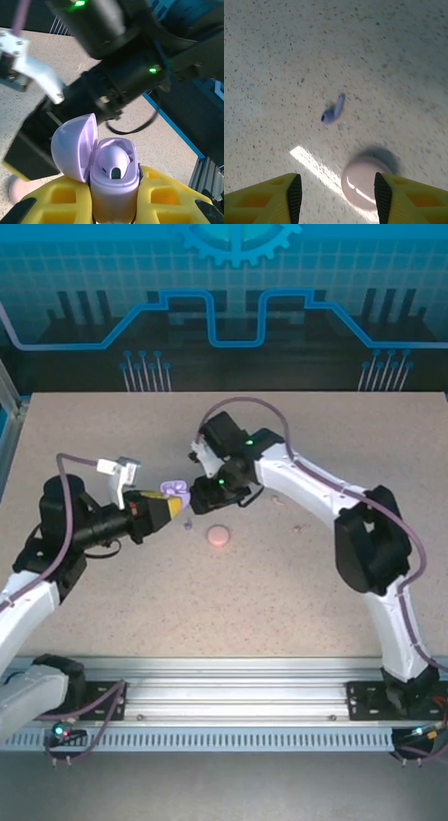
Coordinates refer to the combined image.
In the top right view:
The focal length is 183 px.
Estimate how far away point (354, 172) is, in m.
0.164
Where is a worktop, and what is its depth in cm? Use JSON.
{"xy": [241, 56], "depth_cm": 22.1}
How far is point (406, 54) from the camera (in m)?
0.161
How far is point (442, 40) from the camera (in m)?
0.151
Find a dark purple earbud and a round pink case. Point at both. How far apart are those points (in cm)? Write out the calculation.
Dark purple earbud: pixel (333, 109), depth ≈ 18.7 cm
Round pink case: pixel (365, 179), depth ≈ 16.1 cm
Gap in the image plane ≈ 6.8 cm
Depth gap = 18.7 - 16.1 = 2.6 cm
Straight-line distance = sqrt(gap in the image plane^2 + depth gap^2) = sqrt(6.8^2 + 2.6^2) = 7.3 cm
